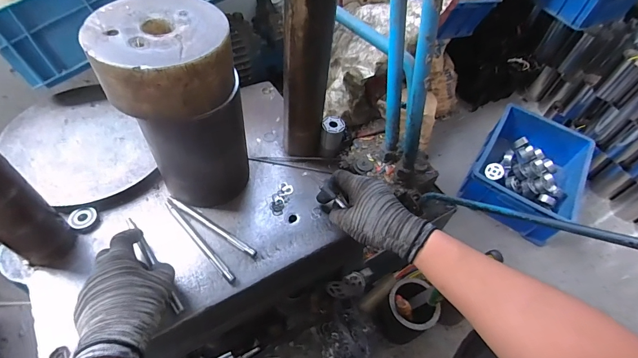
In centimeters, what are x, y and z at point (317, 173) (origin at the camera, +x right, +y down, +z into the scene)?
(-0.2, -1.0, 59.4)

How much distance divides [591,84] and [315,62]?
3.771 ft

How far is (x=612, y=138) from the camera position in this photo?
113.1 centimetres

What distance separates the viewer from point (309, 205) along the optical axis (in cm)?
55.4

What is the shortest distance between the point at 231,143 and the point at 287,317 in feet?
1.526

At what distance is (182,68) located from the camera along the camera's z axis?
0.345 m

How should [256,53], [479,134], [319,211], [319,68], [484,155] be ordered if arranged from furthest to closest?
[479,134], [484,155], [256,53], [319,211], [319,68]

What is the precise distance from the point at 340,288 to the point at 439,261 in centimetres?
32.7

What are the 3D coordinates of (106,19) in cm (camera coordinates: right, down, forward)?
(-22.6, -17.0, 37.4)

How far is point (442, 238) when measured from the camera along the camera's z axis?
1.393 feet

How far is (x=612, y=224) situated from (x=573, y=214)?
1.080 ft

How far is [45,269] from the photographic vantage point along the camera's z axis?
1.526 feet

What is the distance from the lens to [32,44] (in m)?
0.554

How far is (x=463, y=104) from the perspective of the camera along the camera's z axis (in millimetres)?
1434

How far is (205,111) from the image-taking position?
395mm

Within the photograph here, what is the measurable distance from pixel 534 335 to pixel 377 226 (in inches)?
7.62

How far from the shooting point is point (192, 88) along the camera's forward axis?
36.7cm

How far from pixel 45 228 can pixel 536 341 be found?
0.570 metres

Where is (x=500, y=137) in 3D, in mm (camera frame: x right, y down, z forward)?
(597, -136, 1155)

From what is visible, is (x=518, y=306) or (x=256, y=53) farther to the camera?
(x=256, y=53)

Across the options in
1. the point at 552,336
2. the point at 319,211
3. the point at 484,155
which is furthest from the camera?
the point at 484,155

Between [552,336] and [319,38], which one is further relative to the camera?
[319,38]

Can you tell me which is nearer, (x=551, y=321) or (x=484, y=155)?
(x=551, y=321)
